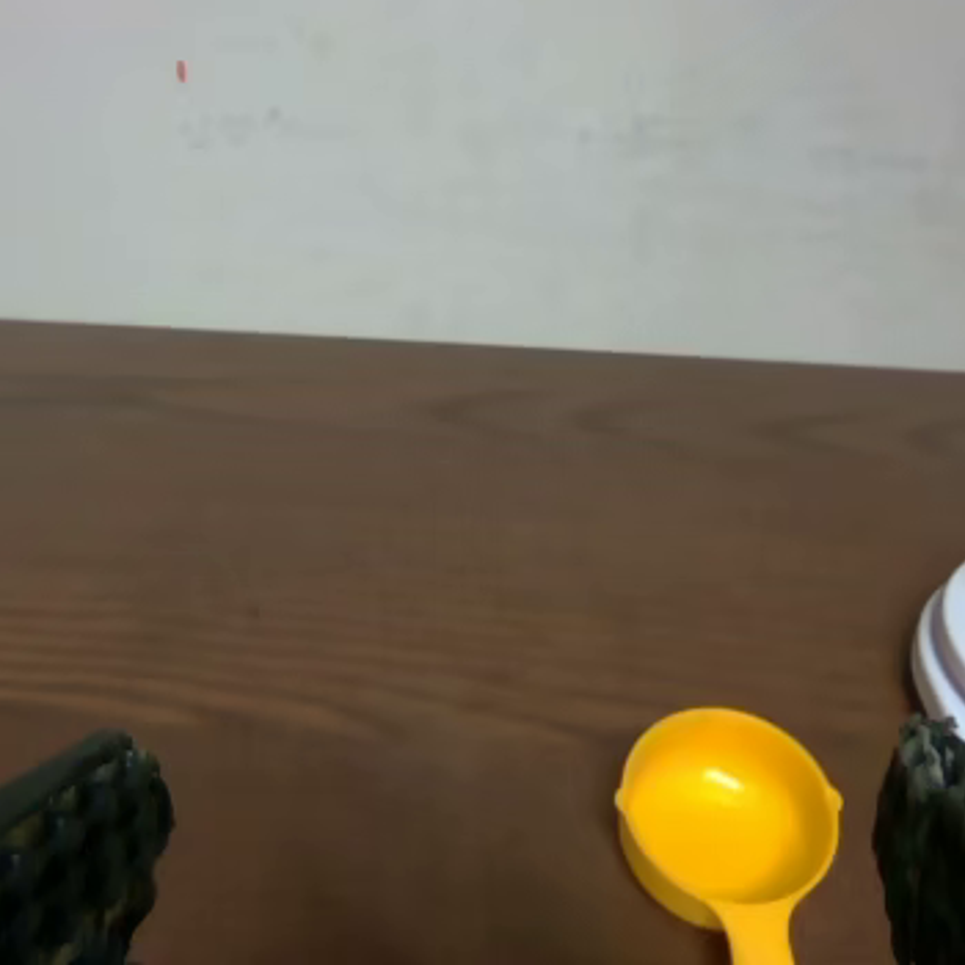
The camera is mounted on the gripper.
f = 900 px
**Question:** For alignment with the bright yellow scoop, would you move the gripper left or right?
**Answer:** That's right.

**Question:** how much further does the gripper need to advance to be level with the bright yellow scoop
**Answer:** Estimated 14.1cm.

